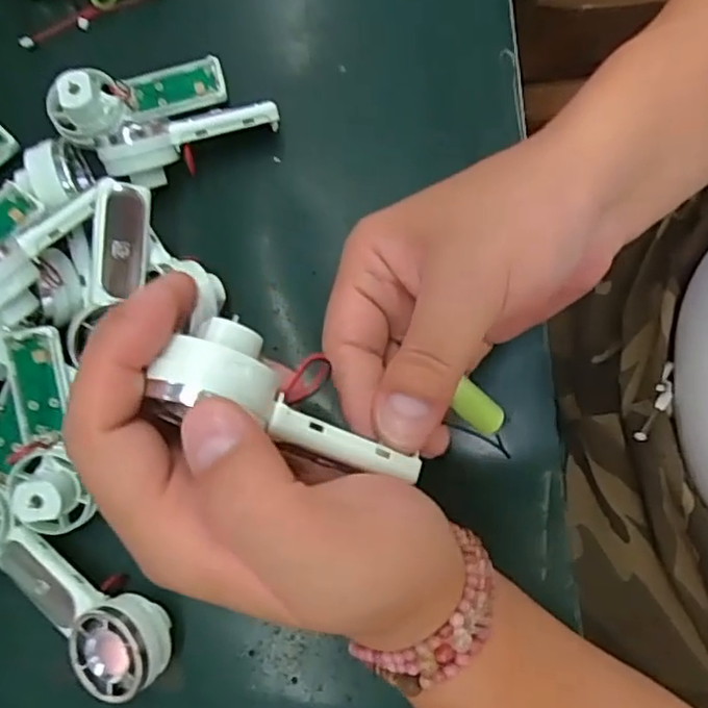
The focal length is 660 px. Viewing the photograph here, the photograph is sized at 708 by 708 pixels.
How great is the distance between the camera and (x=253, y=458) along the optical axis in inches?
6.37

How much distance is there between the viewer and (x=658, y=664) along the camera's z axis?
0.406 m

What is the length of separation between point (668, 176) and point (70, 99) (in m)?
0.288

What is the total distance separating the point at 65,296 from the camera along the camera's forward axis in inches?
12.52

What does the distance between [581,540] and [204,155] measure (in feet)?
1.139

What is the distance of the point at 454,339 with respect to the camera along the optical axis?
22.2 centimetres

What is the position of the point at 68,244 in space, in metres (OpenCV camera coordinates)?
(-0.140, -0.054, 0.325)

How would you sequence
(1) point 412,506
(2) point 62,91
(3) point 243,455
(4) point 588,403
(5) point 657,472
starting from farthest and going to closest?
(4) point 588,403, (5) point 657,472, (2) point 62,91, (1) point 412,506, (3) point 243,455

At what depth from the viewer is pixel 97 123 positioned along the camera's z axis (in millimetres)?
356

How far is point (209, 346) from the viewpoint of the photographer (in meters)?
0.184

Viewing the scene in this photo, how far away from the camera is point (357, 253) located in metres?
0.246

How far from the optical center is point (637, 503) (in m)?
0.438

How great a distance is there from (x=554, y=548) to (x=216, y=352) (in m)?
0.205

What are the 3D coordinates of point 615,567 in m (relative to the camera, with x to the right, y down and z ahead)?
(0.173, 0.141, 0.439)

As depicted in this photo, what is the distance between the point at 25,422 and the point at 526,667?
0.237 meters

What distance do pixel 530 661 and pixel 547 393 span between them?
0.450 feet

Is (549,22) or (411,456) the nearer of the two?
(411,456)

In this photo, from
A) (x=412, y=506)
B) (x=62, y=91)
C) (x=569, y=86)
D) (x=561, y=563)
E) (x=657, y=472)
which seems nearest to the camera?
(x=412, y=506)

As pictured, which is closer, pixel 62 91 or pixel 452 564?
pixel 452 564

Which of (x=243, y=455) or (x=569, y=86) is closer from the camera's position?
(x=243, y=455)

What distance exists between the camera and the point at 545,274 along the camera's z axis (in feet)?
0.753

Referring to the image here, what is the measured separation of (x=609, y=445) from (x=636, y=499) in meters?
0.039

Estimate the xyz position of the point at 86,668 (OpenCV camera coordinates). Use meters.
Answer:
(-0.114, 0.134, 0.284)
